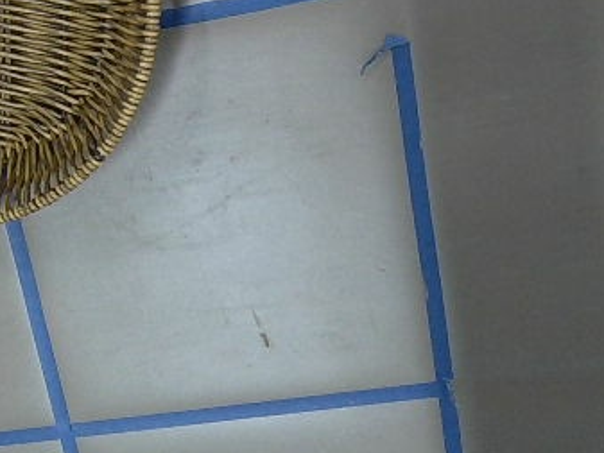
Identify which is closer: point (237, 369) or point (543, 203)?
point (543, 203)

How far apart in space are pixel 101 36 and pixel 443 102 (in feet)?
0.635

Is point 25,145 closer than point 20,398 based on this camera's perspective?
Yes

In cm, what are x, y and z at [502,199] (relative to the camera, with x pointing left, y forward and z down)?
(-11.2, 47.1, -1.5)

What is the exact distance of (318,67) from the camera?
46.1cm

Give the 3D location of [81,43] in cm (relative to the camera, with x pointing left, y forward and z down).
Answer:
(12.5, 46.2, -10.4)

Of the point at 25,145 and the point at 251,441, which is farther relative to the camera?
the point at 251,441

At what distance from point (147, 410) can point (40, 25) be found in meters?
0.244

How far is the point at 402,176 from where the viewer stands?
1.549 feet

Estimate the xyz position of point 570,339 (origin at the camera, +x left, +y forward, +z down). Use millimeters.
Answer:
(-154, 488, 65)

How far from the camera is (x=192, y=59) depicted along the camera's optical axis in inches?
18.28

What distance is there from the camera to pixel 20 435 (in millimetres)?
533

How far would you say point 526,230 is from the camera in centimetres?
47.4

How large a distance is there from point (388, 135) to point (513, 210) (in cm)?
8.2

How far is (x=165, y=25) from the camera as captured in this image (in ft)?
1.511

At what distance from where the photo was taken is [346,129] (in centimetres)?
46.8

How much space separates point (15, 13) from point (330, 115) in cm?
18.8

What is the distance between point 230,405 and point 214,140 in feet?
0.549

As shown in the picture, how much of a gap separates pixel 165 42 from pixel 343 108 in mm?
107

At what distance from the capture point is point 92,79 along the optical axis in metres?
0.464

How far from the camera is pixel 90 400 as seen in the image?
522mm
